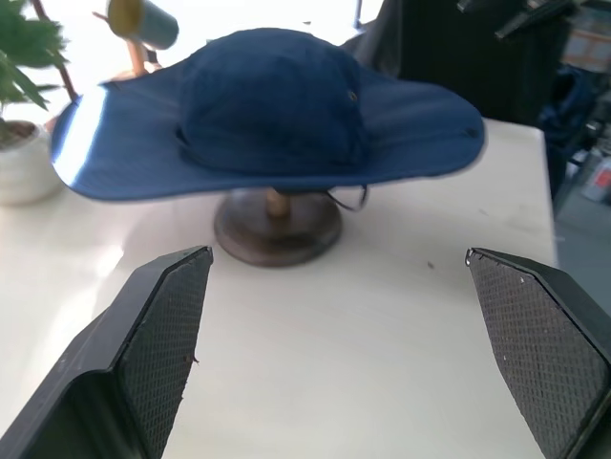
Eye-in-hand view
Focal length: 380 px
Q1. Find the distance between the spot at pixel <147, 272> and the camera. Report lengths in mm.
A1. Roughly 78 millimetres.

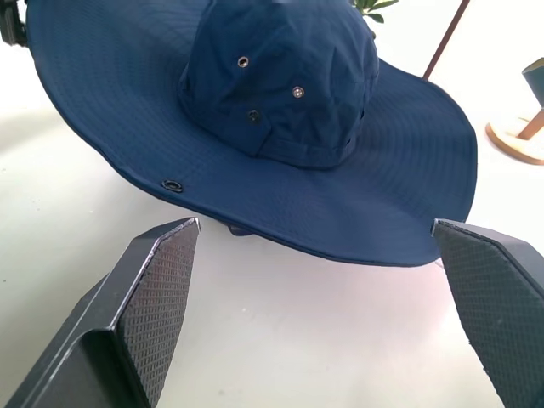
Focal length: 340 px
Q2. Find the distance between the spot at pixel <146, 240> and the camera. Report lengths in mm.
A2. Roughly 77 millimetres.

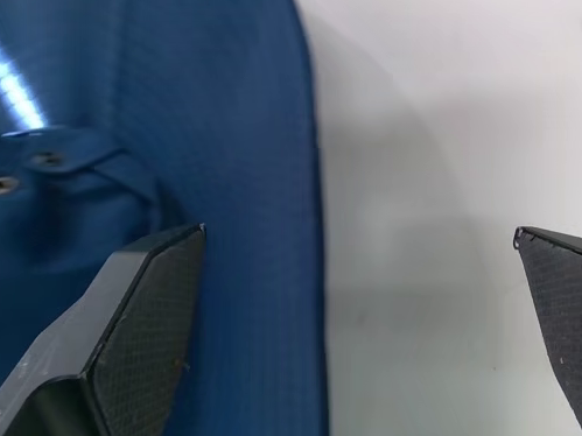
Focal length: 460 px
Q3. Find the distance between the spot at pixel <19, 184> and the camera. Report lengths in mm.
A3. Roughly 139 millimetres.

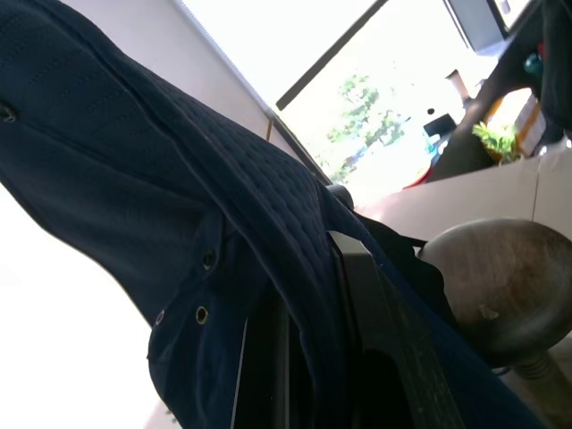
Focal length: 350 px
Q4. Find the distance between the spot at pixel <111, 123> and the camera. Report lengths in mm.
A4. Roughly 109 millimetres.

